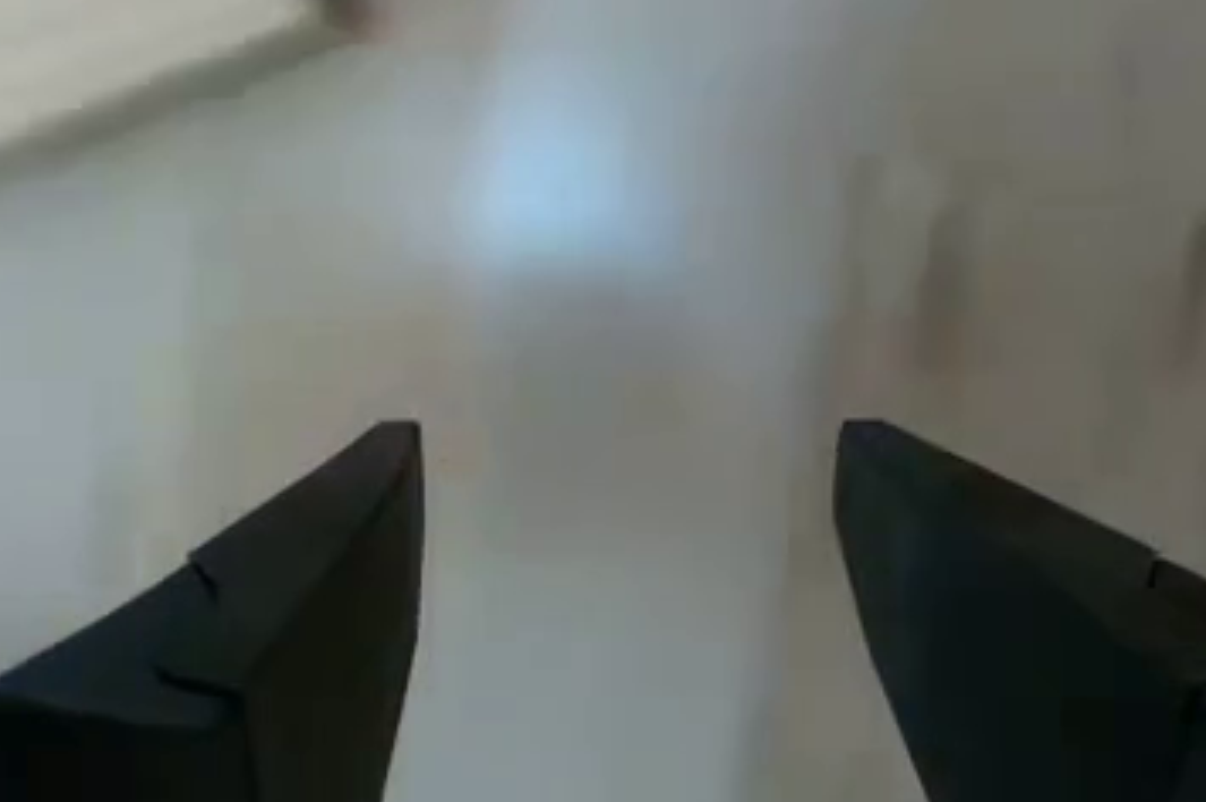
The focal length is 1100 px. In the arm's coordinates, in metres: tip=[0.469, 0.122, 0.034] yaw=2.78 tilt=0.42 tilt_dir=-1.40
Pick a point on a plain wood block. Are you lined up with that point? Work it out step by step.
Plain wood block: at (28, 22)
Going straight down, the gripper lands at: (652, 450)
Offset right in the picture ≈ -0.076 m
Offset up in the picture ≈ 0.053 m
Picture right, in the arm's axes = (cos(yaw), sin(yaw)) = (cos(2.78), sin(2.78)) = (-0.935, 0.354)
Picture up, in the arm's axes = (-sin(yaw), cos(yaw)) = (-0.354, -0.935)
Move = offset right × picture right + offset up × picture up = -0.076 × (-0.935, 0.354) + 0.053 × (-0.354, -0.935) = (0.052, -0.076) m
Goal = tip + move = (0.469, 0.122) + (0.052, -0.076) = (0.521, 0.046) m
Length of the move = √(0.052² + (-0.076)²) = 0.092 m
Lined up (within 0.02 m)? 0.092 ≥ 0.02, so no
